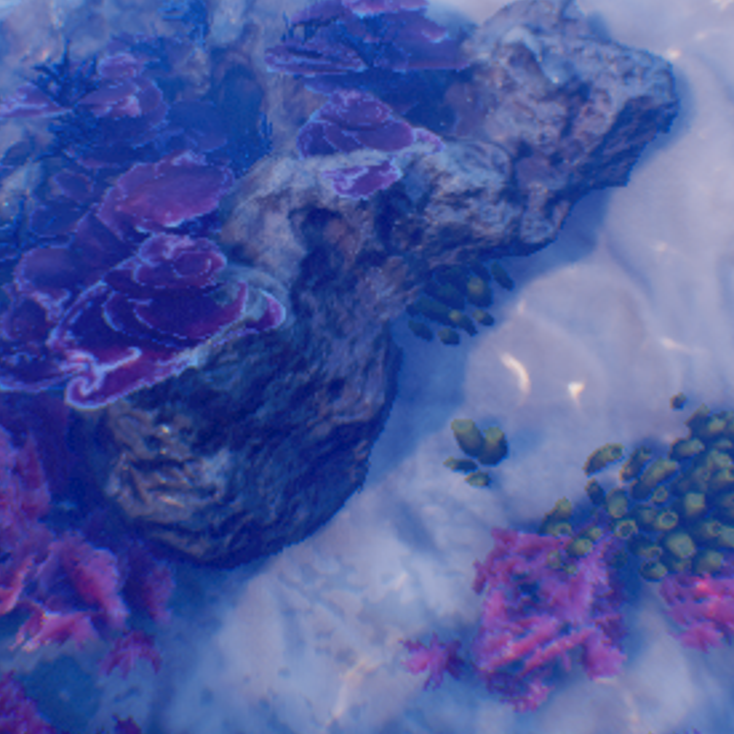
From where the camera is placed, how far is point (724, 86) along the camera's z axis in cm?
729

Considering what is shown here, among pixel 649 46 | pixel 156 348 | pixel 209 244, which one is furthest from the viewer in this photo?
pixel 649 46

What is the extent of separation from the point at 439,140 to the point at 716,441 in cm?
319

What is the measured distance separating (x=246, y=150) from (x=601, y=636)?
481 cm

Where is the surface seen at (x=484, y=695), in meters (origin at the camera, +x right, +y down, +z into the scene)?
(0.75, 2.10, 6.34)

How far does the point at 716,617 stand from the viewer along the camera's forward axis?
6.74 meters

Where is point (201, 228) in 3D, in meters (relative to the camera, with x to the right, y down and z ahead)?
(-1.23, -1.05, 6.16)

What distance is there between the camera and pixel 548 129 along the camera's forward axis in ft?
22.5

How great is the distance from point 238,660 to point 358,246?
9.76ft

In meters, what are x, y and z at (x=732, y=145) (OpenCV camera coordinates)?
(3.11, -1.95, 7.33)

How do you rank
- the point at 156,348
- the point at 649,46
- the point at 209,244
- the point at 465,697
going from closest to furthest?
the point at 156,348 → the point at 209,244 → the point at 465,697 → the point at 649,46

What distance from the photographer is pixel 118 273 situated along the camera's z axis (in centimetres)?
566

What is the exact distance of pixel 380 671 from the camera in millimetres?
6354

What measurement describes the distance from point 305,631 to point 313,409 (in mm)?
1527

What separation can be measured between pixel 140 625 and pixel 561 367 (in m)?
3.94

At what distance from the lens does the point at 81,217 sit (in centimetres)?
674

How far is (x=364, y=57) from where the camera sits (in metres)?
6.89

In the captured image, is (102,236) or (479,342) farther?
(479,342)

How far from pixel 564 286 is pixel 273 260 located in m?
2.88

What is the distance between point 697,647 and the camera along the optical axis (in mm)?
6727

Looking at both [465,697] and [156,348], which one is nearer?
[156,348]

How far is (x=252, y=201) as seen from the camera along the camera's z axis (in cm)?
620

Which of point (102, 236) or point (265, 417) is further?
point (102, 236)
